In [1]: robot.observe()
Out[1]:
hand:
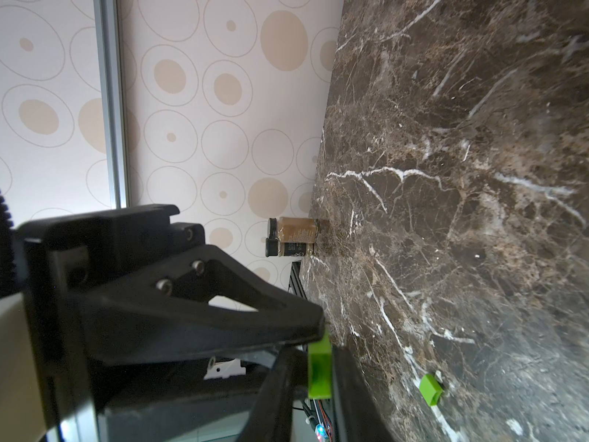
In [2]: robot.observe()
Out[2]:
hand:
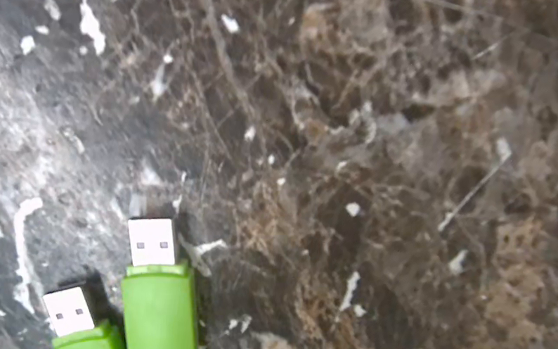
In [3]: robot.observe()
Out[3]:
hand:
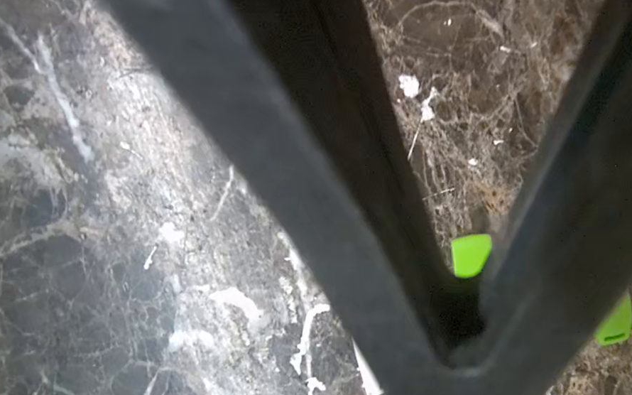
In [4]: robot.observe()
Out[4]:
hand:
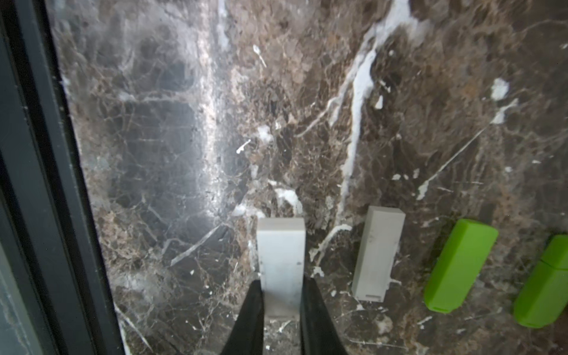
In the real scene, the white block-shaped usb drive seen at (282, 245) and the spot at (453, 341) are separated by 6.4 in, point to point.
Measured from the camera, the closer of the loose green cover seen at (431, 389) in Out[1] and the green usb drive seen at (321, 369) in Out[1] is the green usb drive.
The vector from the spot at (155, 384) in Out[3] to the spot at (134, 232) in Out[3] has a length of 2.5 in.
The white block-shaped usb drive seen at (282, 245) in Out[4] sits 3.0 in from the camera.
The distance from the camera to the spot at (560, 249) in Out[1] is 5.2 in.
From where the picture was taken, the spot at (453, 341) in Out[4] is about 5.5 in away.
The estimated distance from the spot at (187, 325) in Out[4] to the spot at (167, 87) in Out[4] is 5.8 in.
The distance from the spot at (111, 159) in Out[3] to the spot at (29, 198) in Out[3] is 1.4 in.
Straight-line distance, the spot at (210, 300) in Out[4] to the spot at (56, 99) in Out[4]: 5.5 in.
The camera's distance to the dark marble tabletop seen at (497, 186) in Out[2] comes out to 4.8 in.
